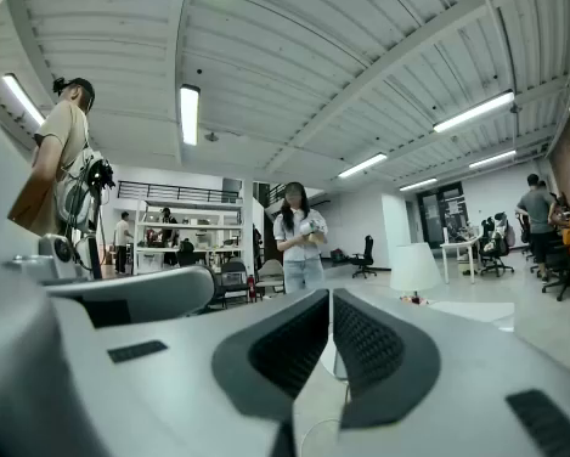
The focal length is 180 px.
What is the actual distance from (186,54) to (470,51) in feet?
10.683

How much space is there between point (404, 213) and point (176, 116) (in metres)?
6.624

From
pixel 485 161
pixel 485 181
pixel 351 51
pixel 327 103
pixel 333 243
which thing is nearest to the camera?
pixel 351 51

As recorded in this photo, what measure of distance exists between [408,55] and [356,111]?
4.198 ft

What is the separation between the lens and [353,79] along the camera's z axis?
5.593ft

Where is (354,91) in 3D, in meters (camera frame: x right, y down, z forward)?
(0.776, -1.644, 1.720)

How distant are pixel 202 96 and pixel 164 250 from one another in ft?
8.938

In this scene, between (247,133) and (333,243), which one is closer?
(247,133)

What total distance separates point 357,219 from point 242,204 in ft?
12.852

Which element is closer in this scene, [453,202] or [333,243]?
[453,202]

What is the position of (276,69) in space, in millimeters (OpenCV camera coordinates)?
(-188, -1808, 1683)

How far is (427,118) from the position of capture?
214.5 centimetres

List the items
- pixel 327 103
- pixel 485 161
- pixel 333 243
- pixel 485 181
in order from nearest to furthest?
1. pixel 327 103
2. pixel 485 161
3. pixel 485 181
4. pixel 333 243

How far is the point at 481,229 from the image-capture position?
9.702 ft

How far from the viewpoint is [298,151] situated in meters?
3.689

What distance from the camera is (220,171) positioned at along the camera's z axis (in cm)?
425.8

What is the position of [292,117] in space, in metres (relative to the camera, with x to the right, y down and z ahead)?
(0.057, -1.733, 2.570)

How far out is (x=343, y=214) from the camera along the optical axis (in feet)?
21.172

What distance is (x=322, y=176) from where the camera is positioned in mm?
5198

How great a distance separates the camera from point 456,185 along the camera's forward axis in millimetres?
4126

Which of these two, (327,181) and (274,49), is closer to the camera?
(274,49)

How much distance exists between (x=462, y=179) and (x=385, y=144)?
135.18 inches

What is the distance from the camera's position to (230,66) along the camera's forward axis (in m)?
1.627
